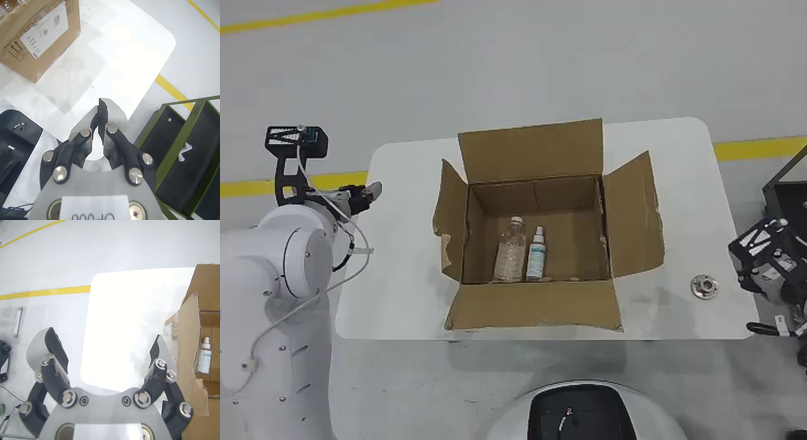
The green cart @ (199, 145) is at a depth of 674 mm.
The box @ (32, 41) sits 185 mm from the camera.
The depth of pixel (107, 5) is 359 mm.
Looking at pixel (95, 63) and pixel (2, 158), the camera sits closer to pixel (95, 63).
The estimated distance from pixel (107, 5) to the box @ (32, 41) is 361 mm.
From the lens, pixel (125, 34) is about 370 mm away.
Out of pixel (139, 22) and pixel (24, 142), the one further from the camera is pixel (24, 142).
